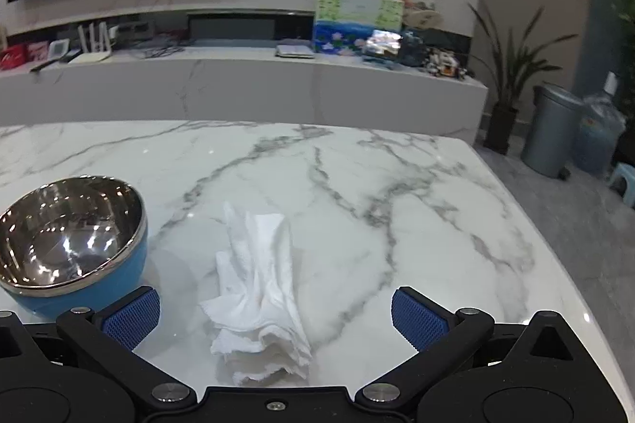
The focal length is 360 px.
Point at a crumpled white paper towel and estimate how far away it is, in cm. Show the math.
Pixel: (262, 289)
Endpoints: (199, 304), (293, 287)
Size in the image = sqrt((293 - 199)^2 + (304 - 287)^2) = 96 px
True size ≈ 7.0 cm
Distance from the camera = focal length * true size / size in the image = 360 * 7.0 / 96 = 26.2 cm
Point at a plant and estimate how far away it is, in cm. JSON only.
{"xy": [510, 82], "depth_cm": 132.5}
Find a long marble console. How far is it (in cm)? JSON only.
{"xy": [202, 92], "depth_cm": 142.3}
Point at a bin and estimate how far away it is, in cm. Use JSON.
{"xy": [551, 130], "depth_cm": 123.2}
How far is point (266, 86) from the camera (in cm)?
139.6
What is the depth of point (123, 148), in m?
0.469
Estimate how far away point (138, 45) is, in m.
1.514
